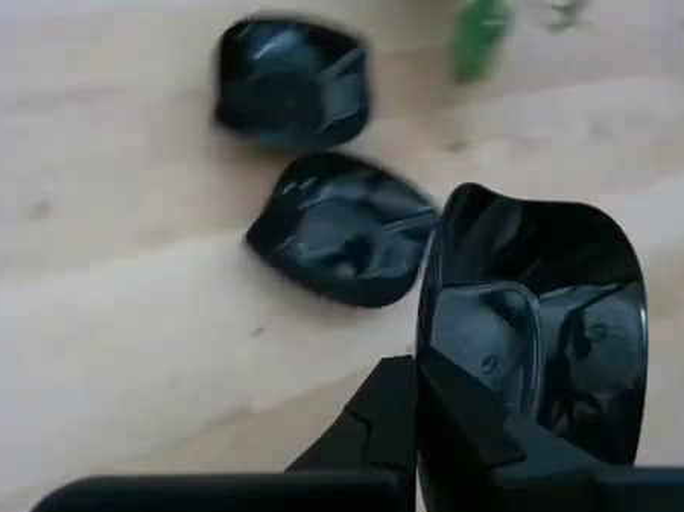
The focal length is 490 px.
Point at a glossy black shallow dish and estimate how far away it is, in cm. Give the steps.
Pixel: (291, 70)
Opposite edges: (218, 80), (368, 87)
Size in pixels = √((368 − 218)² + (87 − 80)²) = 150 px
Actual size ≈ 8.2 cm
Distance from the camera = focal length × actual size / size in pixels = 490 × 8.2 / 150 = 26.8 cm
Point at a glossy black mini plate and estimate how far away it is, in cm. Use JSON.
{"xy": [534, 257], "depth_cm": 13.3}
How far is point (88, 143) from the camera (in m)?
0.24
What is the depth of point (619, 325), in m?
0.13
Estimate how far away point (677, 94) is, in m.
0.43
